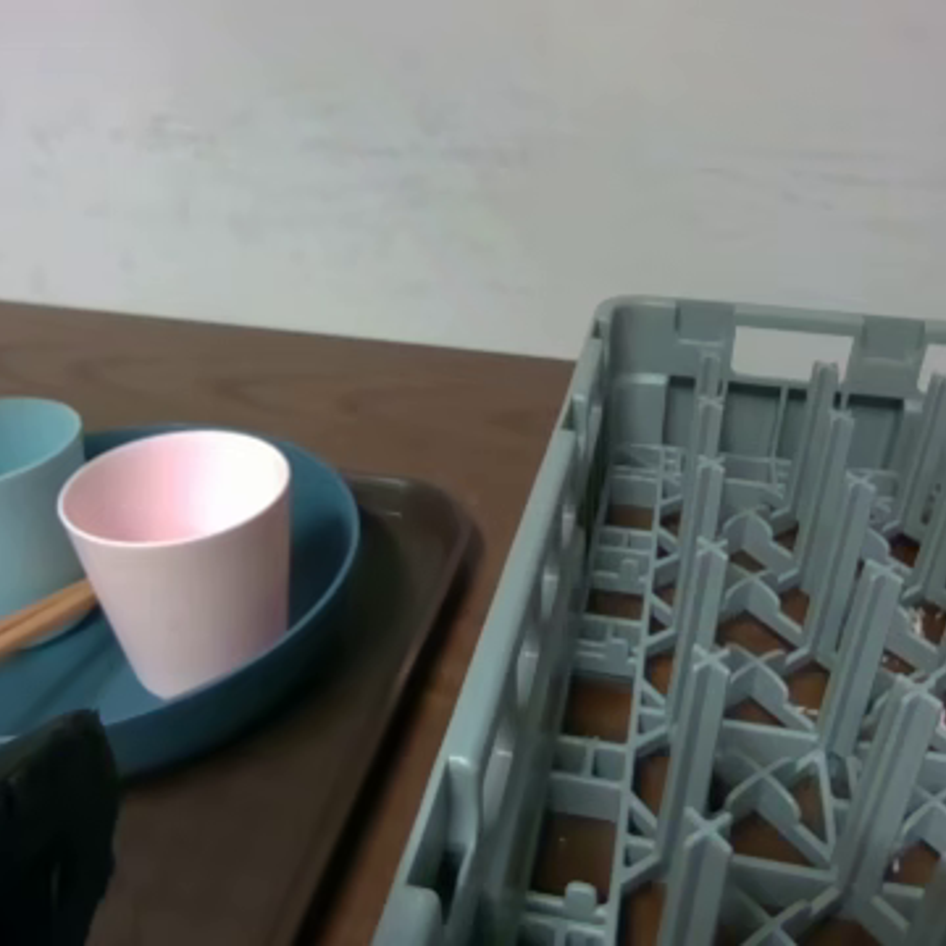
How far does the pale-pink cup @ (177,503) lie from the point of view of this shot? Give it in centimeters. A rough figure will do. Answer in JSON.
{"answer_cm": 32}
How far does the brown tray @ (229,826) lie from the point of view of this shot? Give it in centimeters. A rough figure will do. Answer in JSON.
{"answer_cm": 28}
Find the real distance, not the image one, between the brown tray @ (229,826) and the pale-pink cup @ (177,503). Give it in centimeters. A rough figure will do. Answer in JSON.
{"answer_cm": 12}
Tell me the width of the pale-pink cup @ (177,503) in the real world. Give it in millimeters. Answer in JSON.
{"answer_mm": 69}
